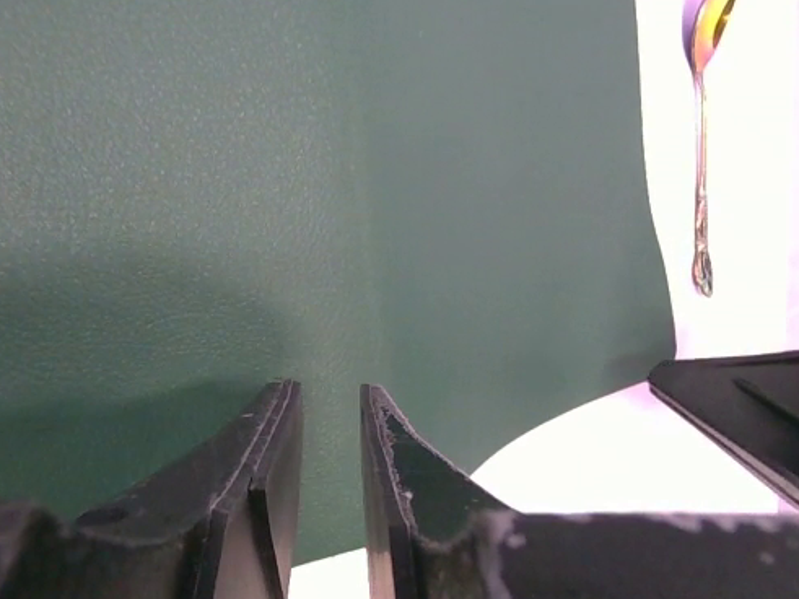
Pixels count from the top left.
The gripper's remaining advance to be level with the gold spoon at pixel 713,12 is 28.8 cm.
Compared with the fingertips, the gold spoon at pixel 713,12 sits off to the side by 20.8 cm right.
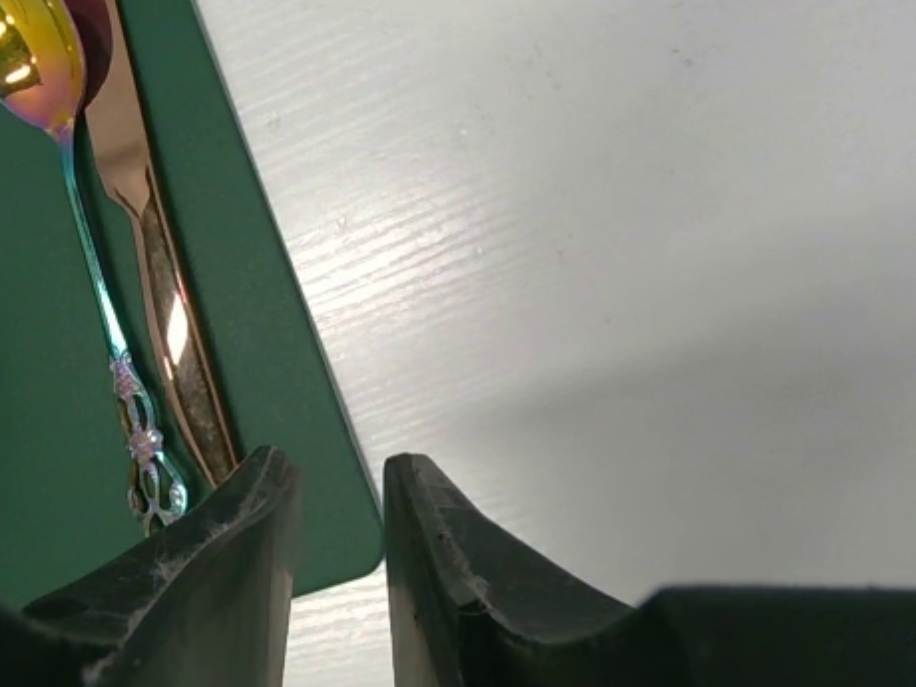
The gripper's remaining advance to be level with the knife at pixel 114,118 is 13.5 cm.
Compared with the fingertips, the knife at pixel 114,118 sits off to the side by 7.2 cm left.
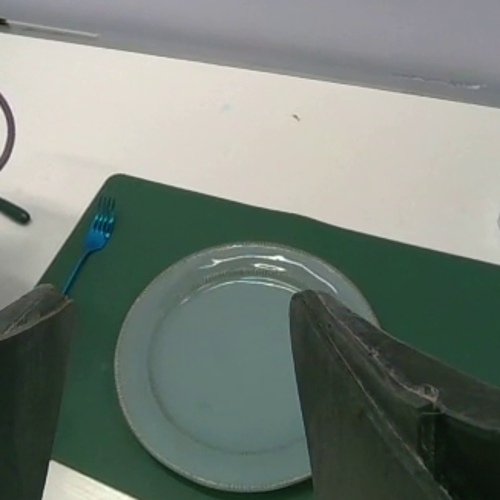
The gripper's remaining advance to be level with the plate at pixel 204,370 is 15.1 cm.
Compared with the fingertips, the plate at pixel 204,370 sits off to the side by 1.5 cm right.
